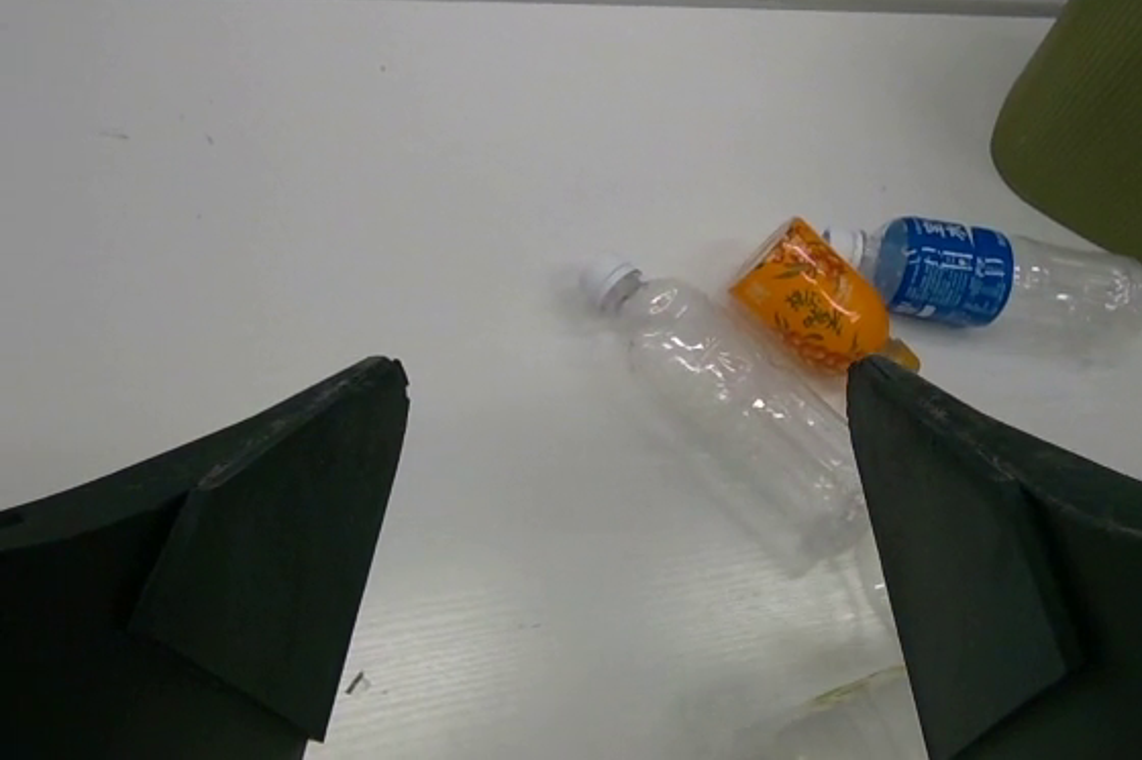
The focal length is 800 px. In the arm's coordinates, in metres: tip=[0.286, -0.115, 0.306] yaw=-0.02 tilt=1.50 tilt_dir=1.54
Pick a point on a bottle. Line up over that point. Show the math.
Bottle: pixel (771, 439)
Spot straight below the gripper: (544, 654)
Gap right in the image ≈ 0.110 m
Gap up in the image ≈ 0.100 m
Image right, in the arm's axes = (cos(yaw), sin(yaw)) = (cos(-0.02), sin(-0.02)) = (1.000, -0.020)
Image up, in the arm's axes = (-sin(yaw), cos(yaw)) = (0.020, 1.000)
Move = gap right × image right + gap up × image up = 0.110 × (1.000, -0.020) + 0.100 × (0.020, 1.000) = (0.112, 0.098) m
Target = tip + move = (0.286, -0.115) + (0.112, 0.098) = (0.398, -0.017) m
Length of the move = √(0.112² + 0.098²) = 0.149 m
Lined up before the move (within 0.02 m)? 0.149 ≥ 0.02, so no
